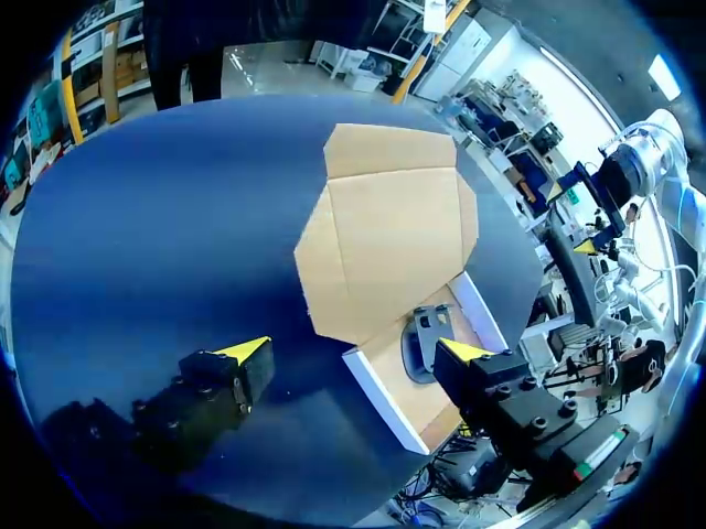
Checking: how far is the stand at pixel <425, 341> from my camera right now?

24.3 centimetres

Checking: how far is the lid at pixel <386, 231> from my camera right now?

19.2 centimetres

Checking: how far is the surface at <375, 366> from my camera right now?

22.7 centimetres

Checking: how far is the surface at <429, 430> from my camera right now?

20.4 centimetres

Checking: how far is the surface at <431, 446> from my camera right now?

17.4 centimetres

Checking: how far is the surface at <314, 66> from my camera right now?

239.7 centimetres

